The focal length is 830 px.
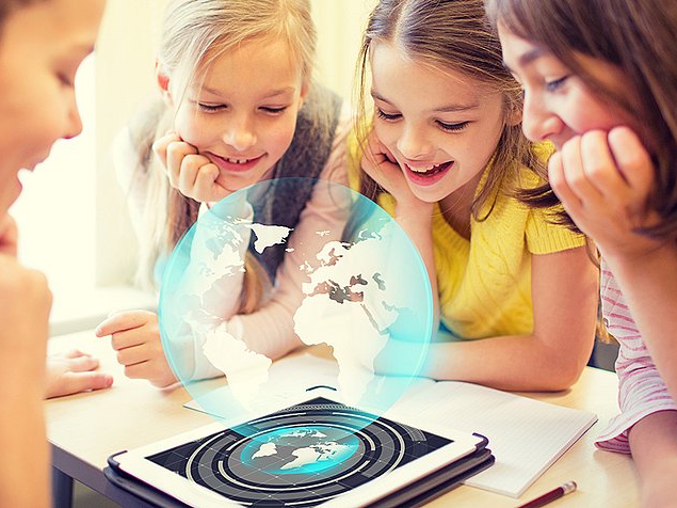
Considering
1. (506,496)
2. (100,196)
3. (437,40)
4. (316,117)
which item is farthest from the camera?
(100,196)

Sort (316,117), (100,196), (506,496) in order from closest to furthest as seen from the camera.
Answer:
(506,496)
(316,117)
(100,196)

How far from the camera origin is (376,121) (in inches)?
50.0

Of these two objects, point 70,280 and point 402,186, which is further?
point 70,280

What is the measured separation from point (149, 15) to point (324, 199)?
1541 millimetres

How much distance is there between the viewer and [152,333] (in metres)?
1.20

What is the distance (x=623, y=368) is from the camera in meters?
1.10

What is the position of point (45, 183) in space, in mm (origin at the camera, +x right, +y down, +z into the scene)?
(-798, -193, 2227)

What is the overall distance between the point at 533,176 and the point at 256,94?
0.45m

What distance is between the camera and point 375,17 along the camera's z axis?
1287 mm

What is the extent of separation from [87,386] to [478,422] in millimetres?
554

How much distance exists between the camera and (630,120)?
791mm

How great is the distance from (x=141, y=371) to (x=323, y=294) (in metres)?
0.35

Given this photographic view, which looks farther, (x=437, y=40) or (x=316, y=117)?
(x=316, y=117)

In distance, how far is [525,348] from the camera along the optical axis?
49.6 inches

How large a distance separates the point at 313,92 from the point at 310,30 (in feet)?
0.36

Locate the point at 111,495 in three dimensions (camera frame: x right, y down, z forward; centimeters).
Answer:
(-24, 26, 88)

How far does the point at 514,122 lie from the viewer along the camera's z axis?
1249 mm

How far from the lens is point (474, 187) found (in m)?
1.38

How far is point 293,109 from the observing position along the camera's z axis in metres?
1.27

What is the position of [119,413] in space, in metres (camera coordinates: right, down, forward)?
(-0.29, 0.22, 1.11)

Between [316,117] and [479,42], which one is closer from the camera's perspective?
[479,42]

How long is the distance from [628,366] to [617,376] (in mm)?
87
